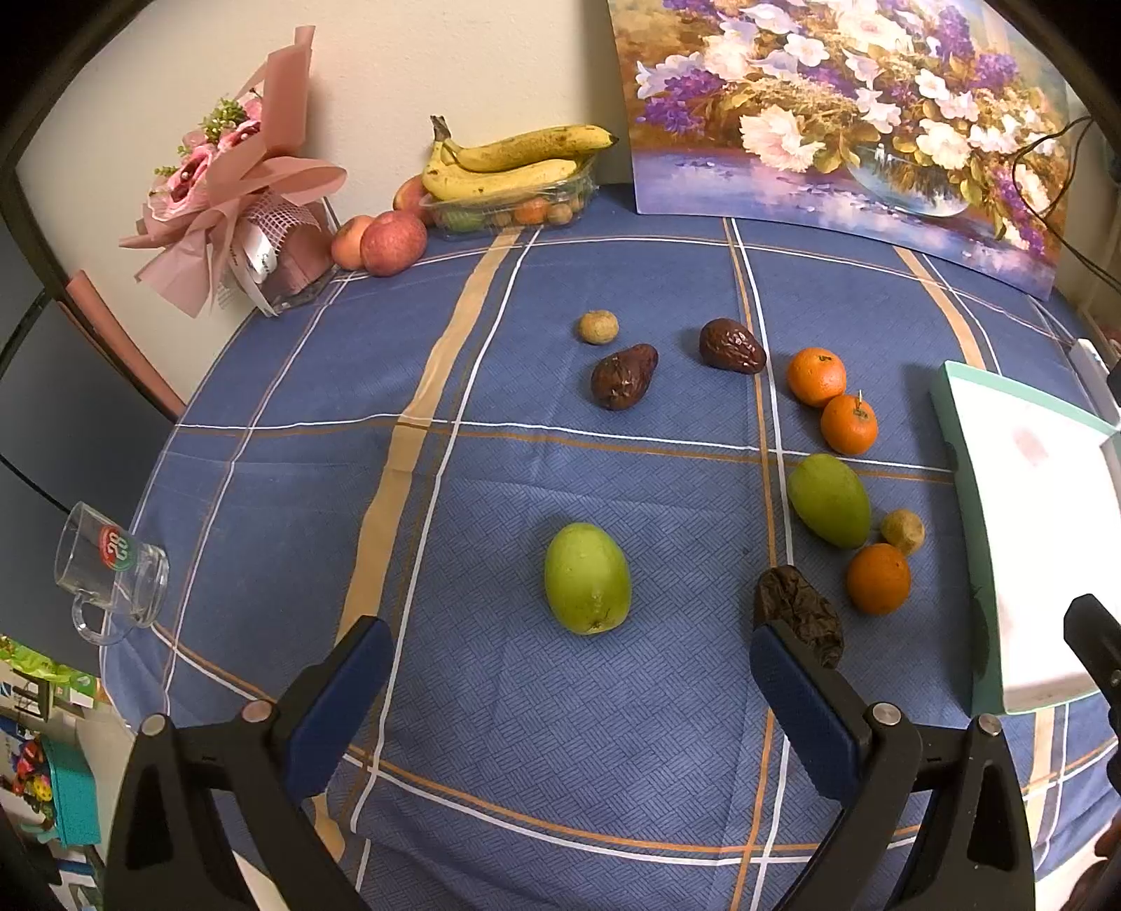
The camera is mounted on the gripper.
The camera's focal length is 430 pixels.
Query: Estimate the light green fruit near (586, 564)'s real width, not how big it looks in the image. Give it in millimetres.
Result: Roughly 37 mm
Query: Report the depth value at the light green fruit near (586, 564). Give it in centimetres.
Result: Roughly 17.7 cm
